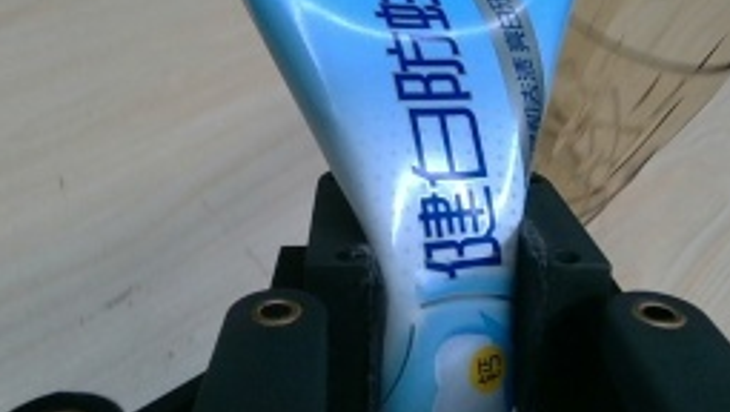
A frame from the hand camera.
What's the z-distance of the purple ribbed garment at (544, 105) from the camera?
I don't see the purple ribbed garment anywhere in the frame.
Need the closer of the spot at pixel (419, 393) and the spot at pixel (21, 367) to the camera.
The spot at pixel (419, 393)
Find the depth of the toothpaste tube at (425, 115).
0.085 meters
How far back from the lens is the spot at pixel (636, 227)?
0.267 meters
